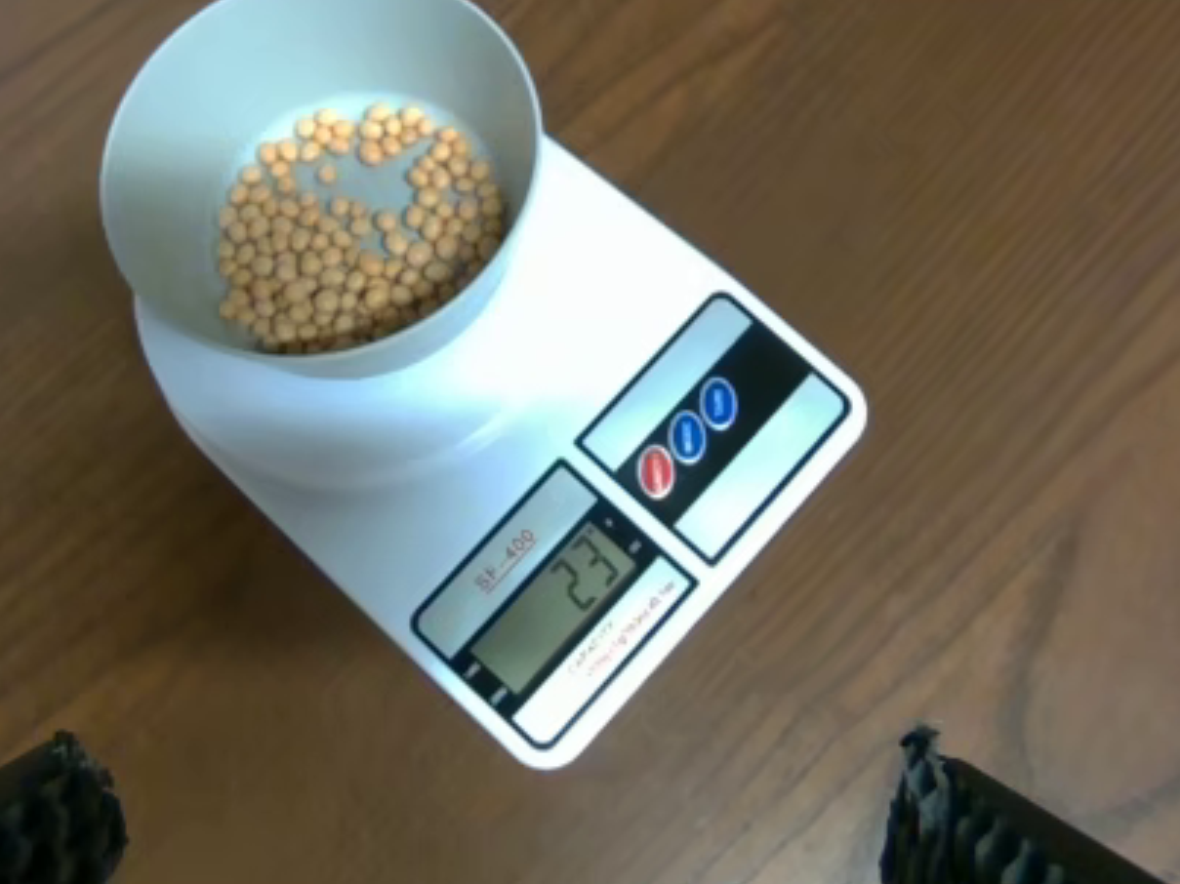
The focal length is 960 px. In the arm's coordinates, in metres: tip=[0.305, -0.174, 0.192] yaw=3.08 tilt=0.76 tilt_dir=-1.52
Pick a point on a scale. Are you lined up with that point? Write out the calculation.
Scale: pixel (537, 487)
Spot straight below the gripper: (573, 776)
Offset right in the picture ≈ -0.009 m
Offset up in the picture ≈ 0.084 m
Picture right, in the arm's axes = (cos(yaw), sin(yaw)) = (cos(3.08), sin(3.08)) = (-0.998, 0.062)
Picture up, in the arm's axes = (-sin(yaw), cos(yaw)) = (-0.062, -0.998)
Move = offset right × picture right + offset up × picture up = -0.009 × (-0.998, 0.062) + 0.084 × (-0.062, -0.998) = (0.004, -0.084) m
Target = tip + move = (0.305, -0.174) + (0.004, -0.084) = (0.309, -0.258) m
Length of the move = √(0.004² + (-0.084)²) = 0.084 m
Lined up (within 0.02 m)? 0.084 ≥ 0.02, so no
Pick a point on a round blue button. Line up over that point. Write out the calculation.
Round blue button: pixel (686, 428)
Spot straight below the gripper: (573, 776)
Offset right in the picture ≈ 0.037 m
Offset up in the picture ≈ 0.101 m
Picture right, in the arm's axes = (cos(yaw), sin(yaw)) = (cos(3.08), sin(3.08)) = (-0.998, 0.062)
Picture up, in the arm's axes = (-sin(yaw), cos(yaw)) = (-0.062, -0.998)
Move = offset right × picture right + offset up × picture up = 0.037 × (-0.998, 0.062) + 0.101 × (-0.062, -0.998) = (-0.043, -0.099) m
Target = tip + move = (0.305, -0.174) + (-0.043, -0.099) = (0.262, -0.273) m
Length of the move = √((-0.043)² + (-0.099)²) = 0.108 m
Lined up before moving (within 0.02 m)? 0.108 ≥ 0.02, so no
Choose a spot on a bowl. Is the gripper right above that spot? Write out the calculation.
Bowl: pixel (335, 36)
Spot straight below the gripper: (573, 776)
Offset right in the picture ≈ -0.064 m
Offset up in the picture ≈ 0.207 m
Picture right, in the arm's axes = (cos(yaw), sin(yaw)) = (cos(3.08), sin(3.08)) = (-0.998, 0.062)
Picture up, in the arm's axes = (-sin(yaw), cos(yaw)) = (-0.062, -0.998)
Move = offset right × picture right + offset up × picture up = -0.064 × (-0.998, 0.062) + 0.207 × (-0.062, -0.998) = (0.051, -0.211) m
Target = tip + move = (0.305, -0.174) + (0.051, -0.211) = (0.356, -0.385) m
Length of the move = √(0.051² + (-0.211)²) = 0.217 m
Lined up (within 0.02 m)? 0.217 ≥ 0.02, so no
